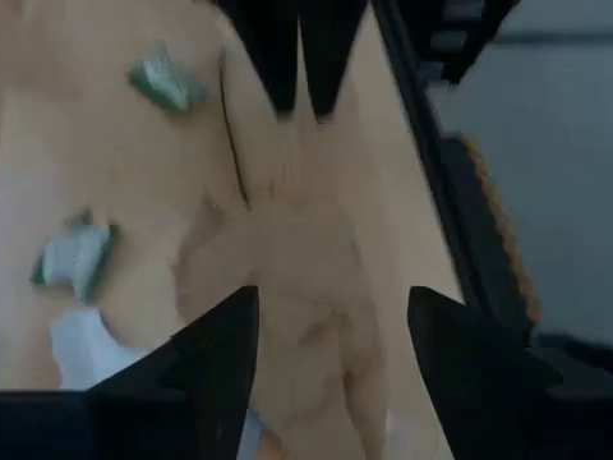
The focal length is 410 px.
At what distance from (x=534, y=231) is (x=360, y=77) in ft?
3.63

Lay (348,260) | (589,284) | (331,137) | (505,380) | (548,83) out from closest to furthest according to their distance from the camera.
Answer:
1. (505,380)
2. (348,260)
3. (331,137)
4. (589,284)
5. (548,83)

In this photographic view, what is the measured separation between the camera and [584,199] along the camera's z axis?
1255mm

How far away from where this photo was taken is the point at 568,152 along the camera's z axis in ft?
4.35

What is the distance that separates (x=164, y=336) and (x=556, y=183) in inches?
54.07

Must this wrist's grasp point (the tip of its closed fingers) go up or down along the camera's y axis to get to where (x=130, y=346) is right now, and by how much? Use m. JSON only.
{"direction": "down", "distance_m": 0.035}

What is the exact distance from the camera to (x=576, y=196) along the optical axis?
1257 millimetres

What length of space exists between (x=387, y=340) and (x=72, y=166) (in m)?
0.20

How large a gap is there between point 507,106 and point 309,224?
138.4 cm

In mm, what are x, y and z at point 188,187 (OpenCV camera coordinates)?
(-66, -24, 231)

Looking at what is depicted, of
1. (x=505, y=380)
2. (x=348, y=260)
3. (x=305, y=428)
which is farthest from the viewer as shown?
(x=348, y=260)

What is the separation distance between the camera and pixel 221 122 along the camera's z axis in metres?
0.25

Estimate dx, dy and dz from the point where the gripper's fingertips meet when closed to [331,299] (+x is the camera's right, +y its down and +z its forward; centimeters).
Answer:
(0.4, 1.6, 10.3)

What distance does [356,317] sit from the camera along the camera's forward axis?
210 mm

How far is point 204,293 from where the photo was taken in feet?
0.68

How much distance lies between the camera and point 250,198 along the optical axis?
0.23m

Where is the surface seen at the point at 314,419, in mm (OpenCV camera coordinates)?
(4, 86, 187)

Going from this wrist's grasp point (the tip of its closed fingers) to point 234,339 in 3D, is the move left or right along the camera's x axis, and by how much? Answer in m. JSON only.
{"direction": "left", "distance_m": 0.022}

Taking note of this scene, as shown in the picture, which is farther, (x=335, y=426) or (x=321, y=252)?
(x=321, y=252)

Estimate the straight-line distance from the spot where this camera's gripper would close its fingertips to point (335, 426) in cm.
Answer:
10.4

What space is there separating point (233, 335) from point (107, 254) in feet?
0.51

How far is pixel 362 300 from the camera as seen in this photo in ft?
0.70

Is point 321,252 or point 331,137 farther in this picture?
point 331,137

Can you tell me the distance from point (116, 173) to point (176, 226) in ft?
0.16

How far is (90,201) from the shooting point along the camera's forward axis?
0.723 ft

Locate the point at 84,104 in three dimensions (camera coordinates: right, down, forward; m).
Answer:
(-0.134, -0.076, 0.247)
